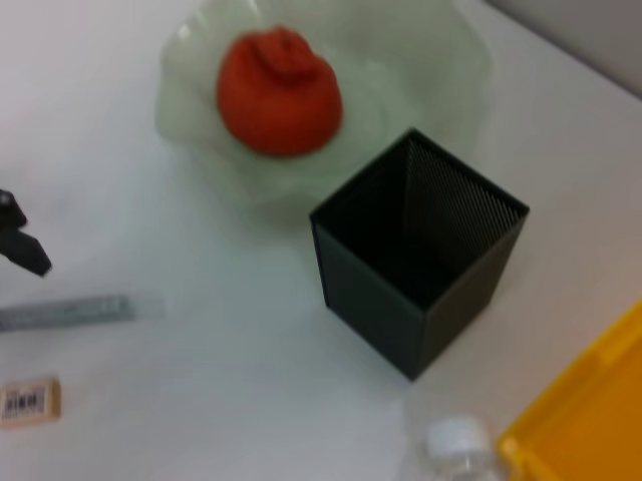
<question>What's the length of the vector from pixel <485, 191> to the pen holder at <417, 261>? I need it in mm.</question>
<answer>97 millimetres</answer>
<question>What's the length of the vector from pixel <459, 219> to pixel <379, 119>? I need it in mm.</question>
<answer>146 millimetres</answer>
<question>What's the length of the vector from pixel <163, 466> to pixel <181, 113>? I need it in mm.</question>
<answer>214 millimetres</answer>
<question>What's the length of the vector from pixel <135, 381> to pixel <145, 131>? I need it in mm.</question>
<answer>189 millimetres</answer>
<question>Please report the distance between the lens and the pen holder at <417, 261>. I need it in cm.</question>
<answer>37.6 centimetres</answer>
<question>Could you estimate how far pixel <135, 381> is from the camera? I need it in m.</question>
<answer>0.355 metres</answer>
